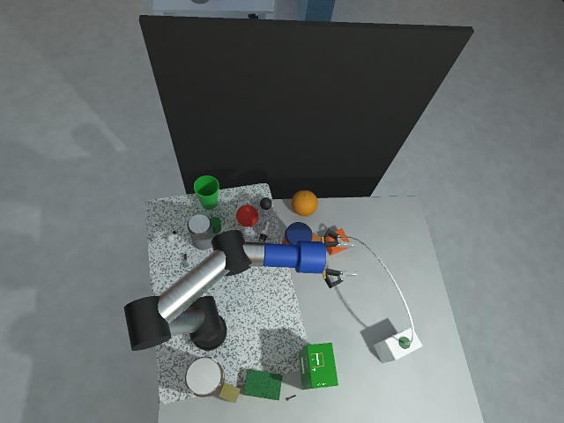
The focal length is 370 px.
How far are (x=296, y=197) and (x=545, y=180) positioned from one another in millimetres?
1846

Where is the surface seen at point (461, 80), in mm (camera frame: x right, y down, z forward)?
(1230, -897, 2509)

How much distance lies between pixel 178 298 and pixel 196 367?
0.728 ft

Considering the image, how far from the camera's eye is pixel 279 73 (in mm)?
1052

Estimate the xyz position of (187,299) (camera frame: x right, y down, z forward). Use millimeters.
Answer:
(-187, 173, 721)

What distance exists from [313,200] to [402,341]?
18.52 inches

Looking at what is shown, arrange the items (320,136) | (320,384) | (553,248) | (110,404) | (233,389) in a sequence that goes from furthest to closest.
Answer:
(553,248) → (110,404) → (320,136) → (233,389) → (320,384)

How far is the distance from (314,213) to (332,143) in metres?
0.321

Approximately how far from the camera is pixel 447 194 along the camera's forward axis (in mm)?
2066

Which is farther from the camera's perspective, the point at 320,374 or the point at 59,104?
the point at 59,104

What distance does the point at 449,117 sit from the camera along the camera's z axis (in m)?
2.339

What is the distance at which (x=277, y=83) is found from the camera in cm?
108.4

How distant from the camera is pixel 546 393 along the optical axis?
64.07 inches

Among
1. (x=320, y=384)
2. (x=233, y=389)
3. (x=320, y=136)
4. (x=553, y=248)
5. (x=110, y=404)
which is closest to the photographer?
(x=320, y=384)

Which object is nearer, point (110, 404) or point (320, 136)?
point (320, 136)

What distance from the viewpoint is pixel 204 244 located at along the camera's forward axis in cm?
107.0

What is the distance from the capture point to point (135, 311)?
2.211ft

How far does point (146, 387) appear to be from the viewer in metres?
1.489

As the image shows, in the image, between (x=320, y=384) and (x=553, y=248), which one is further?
(x=553, y=248)

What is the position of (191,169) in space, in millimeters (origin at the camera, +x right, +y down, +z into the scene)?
(-358, -166, 1448)

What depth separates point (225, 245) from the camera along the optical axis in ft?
2.586

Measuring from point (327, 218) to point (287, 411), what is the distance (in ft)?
1.867

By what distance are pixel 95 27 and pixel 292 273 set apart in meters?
2.281
